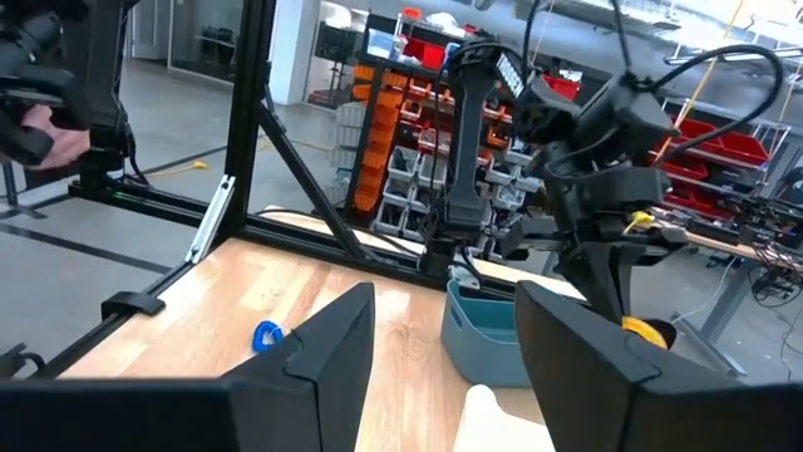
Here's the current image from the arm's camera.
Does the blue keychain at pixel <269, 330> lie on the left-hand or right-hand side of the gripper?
left
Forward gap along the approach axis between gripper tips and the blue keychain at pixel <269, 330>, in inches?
approximately 12 in
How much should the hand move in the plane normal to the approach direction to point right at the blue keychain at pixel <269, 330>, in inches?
7 in to the left, 9 in down
